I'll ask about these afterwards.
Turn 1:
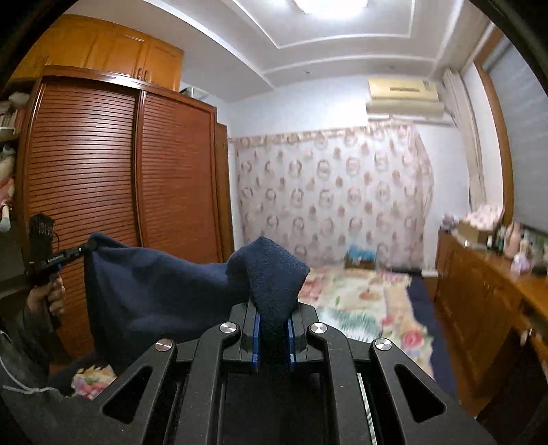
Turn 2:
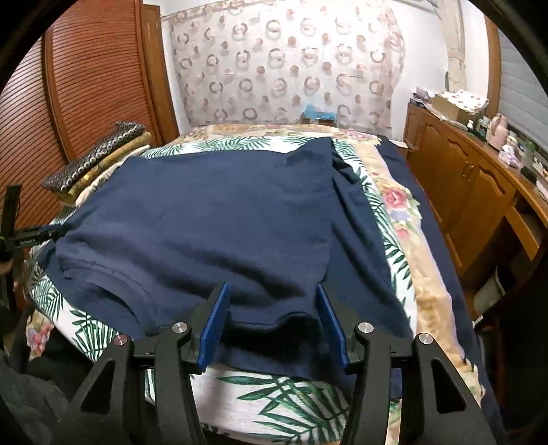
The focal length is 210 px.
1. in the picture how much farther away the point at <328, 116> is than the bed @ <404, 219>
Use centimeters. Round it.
107
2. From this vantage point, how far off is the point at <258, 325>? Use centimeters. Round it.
13
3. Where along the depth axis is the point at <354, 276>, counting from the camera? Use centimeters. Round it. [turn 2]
17
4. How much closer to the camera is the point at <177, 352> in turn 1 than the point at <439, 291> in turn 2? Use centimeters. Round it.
36
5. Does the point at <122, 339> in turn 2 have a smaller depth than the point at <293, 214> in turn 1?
yes
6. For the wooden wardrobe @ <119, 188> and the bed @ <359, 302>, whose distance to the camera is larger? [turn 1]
bed
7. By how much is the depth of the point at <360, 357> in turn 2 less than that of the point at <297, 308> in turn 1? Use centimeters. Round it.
3
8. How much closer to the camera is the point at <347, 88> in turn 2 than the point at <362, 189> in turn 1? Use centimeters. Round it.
53
